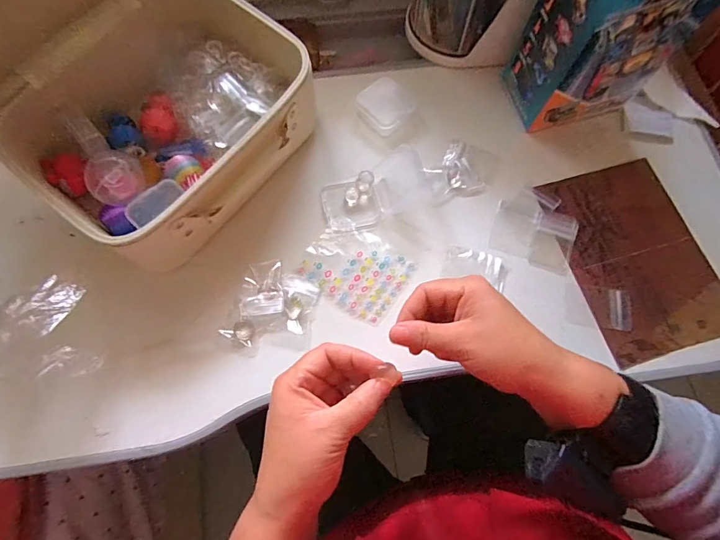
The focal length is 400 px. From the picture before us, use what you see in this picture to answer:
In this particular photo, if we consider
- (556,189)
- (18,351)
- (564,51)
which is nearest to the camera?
(18,351)

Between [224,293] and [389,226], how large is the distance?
0.576 ft

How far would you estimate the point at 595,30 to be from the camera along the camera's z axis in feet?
1.053

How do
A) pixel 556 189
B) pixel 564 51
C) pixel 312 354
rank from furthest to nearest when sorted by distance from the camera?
pixel 556 189
pixel 564 51
pixel 312 354

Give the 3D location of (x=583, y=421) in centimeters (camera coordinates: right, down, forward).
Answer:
(14.9, 10.1, 26.4)

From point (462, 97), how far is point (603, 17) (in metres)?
0.162

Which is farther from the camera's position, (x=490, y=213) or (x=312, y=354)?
(x=490, y=213)

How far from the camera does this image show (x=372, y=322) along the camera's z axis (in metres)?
0.376

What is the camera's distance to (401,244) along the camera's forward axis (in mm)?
400

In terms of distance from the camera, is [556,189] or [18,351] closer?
[18,351]

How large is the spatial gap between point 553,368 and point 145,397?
33.1 cm

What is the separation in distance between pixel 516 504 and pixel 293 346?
24.0 cm

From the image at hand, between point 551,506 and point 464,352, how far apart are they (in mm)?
175

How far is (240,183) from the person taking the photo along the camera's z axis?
364mm

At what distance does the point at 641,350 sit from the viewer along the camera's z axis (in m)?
0.368

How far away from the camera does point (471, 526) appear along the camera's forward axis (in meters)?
0.344

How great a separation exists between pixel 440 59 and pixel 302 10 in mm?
185

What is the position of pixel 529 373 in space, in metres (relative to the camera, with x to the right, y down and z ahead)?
(0.113, 0.069, 0.265)

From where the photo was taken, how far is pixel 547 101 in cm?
39.9

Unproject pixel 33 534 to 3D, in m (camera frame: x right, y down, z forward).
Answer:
(-0.384, 0.310, 0.465)

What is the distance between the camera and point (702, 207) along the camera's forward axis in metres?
0.418

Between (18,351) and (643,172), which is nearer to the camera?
(18,351)

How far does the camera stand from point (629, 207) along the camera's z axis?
0.416m
